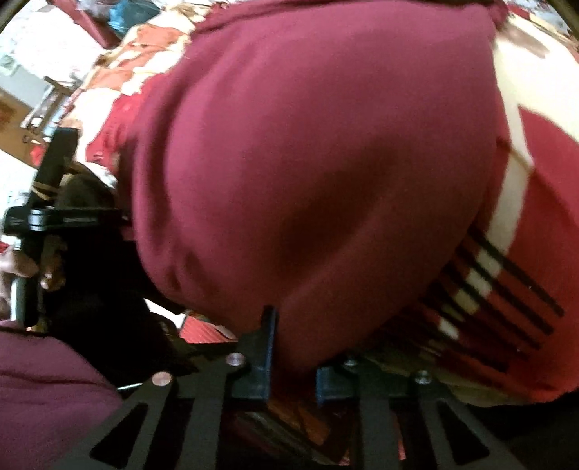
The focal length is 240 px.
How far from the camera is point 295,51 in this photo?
4.64 inches

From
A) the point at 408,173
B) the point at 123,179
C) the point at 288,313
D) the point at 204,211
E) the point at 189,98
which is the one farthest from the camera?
the point at 123,179

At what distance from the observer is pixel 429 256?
0.265 ft

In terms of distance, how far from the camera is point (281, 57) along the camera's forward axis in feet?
0.408

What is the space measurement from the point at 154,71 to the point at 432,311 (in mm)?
616

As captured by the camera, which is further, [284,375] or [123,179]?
[123,179]

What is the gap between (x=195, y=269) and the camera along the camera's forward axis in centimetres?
16.0

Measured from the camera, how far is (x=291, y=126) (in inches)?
4.28

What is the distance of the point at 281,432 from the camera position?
21.2cm

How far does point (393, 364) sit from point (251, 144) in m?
0.136

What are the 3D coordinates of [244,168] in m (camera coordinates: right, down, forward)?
(-0.024, -0.036, 0.123)

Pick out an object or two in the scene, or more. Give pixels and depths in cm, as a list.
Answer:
- garment [318, 160]: 10.0 cm

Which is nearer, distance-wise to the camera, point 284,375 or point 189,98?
point 284,375

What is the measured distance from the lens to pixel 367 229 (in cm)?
9.2

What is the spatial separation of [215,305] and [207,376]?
0.102m

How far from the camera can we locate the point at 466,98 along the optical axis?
0.214 ft

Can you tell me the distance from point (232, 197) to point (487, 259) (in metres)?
0.126

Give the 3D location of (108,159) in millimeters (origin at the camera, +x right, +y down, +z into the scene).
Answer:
(-253, -112, 254)
